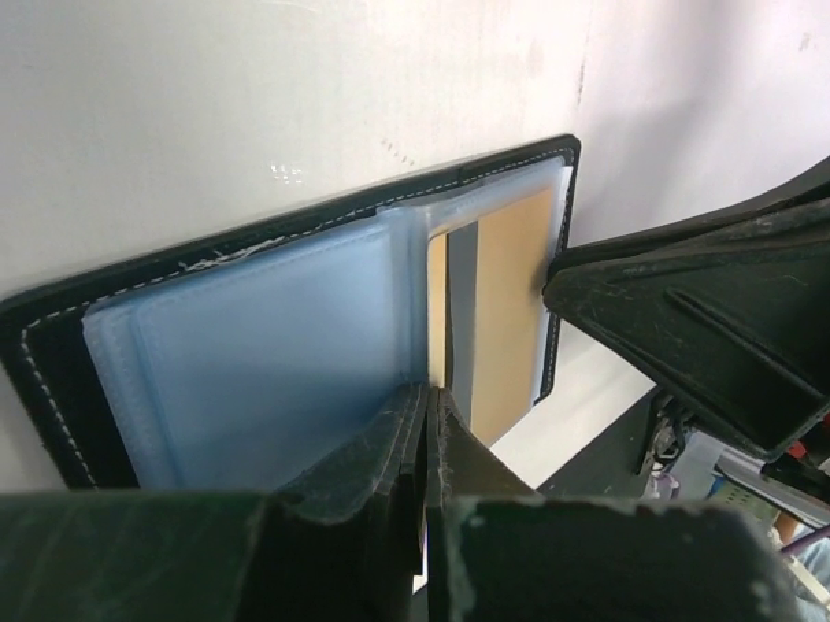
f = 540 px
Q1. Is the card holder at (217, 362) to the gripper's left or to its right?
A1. left

